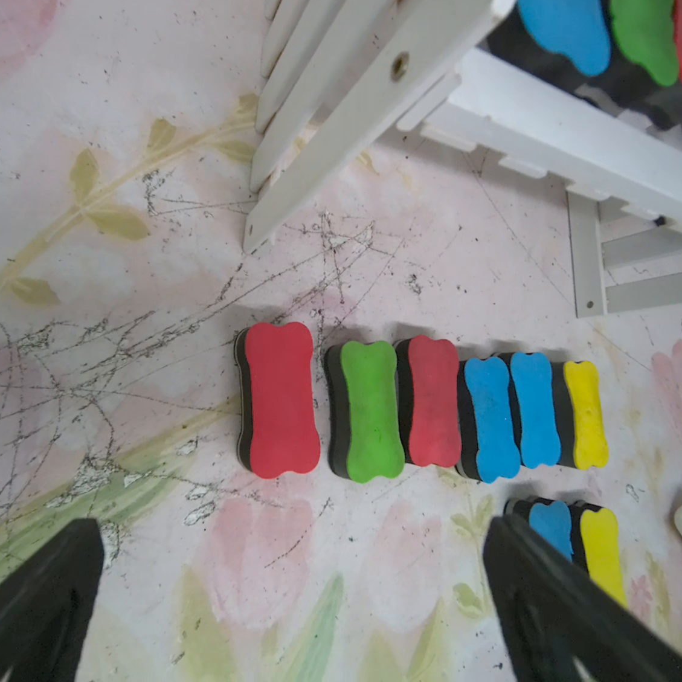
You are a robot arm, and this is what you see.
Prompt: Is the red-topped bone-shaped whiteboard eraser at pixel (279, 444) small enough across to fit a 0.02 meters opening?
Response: No.

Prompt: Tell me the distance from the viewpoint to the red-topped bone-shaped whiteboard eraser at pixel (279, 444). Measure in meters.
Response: 0.201

